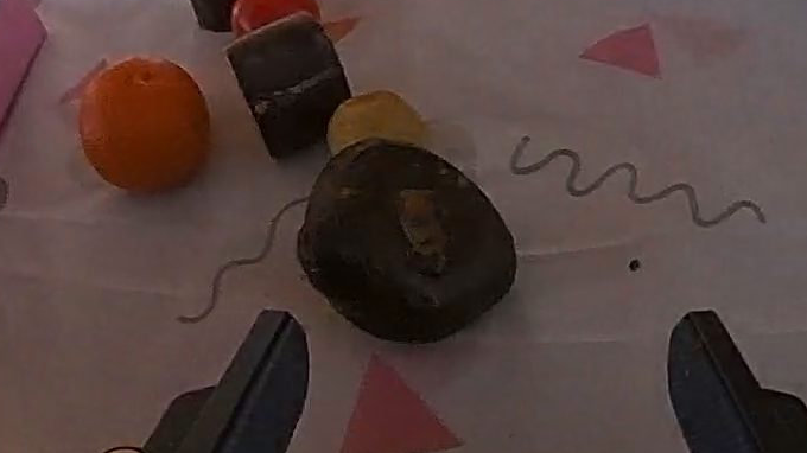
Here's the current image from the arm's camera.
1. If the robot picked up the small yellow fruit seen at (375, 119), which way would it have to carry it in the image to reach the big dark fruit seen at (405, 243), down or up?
Down
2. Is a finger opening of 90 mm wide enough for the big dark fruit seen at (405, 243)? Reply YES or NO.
YES
